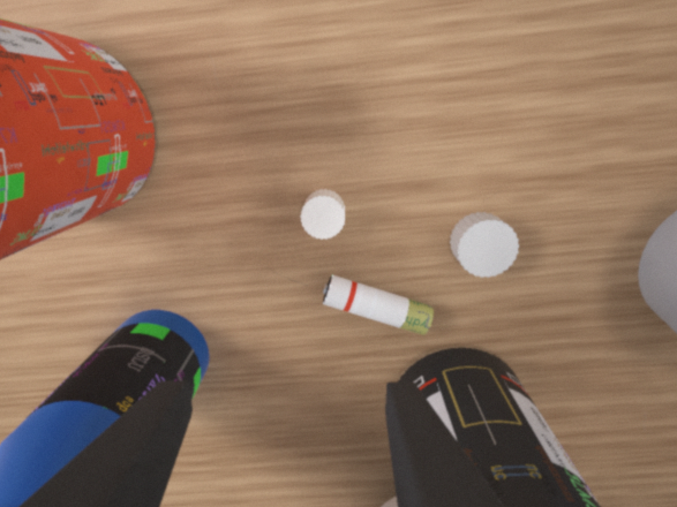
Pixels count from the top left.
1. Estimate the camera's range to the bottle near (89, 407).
Approximately 15.1 centimetres.
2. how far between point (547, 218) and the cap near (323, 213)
Approximately 10.2 centimetres.
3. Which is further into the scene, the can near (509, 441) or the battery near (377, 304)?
The battery.
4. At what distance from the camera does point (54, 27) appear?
Approximately 18.4 centimetres.
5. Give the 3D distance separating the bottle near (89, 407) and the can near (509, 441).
Approximately 14.4 centimetres.
